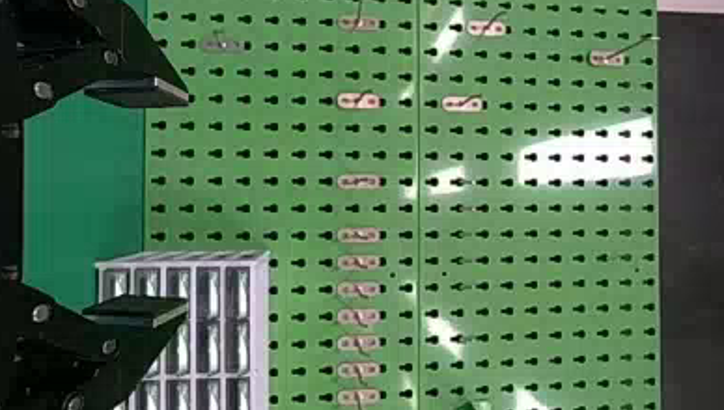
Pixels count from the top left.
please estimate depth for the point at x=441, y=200 ~30.4 inches
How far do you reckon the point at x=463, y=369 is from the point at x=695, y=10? ~38.3 inches
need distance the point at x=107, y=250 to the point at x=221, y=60 ~15.0 inches
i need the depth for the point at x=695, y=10 ~36.5 inches
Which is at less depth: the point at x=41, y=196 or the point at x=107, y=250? The point at x=41, y=196
